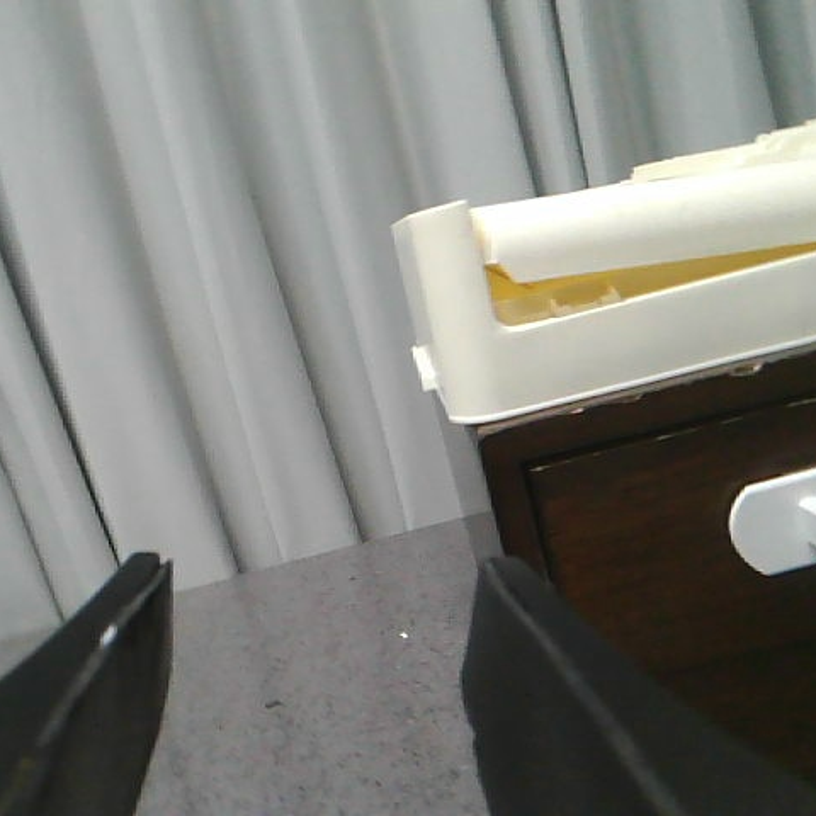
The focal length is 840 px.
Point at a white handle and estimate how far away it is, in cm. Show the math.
Location: (798, 510)
Opposite edges: (794, 472), (804, 567)
Size in the image = sqrt((804 - 794)^2 + (567 - 472)^2) = 96 px
Physical size ≈ 3.0 cm
Depth = focal length * physical size / size in the image = 840 * 3.0 / 96 = 26.2 cm
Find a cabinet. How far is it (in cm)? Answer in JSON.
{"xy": [662, 546], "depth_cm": 27.0}
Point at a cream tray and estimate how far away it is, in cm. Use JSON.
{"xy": [594, 306], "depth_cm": 27.4}
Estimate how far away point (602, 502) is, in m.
0.269
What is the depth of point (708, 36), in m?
0.756
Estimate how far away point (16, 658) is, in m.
0.793
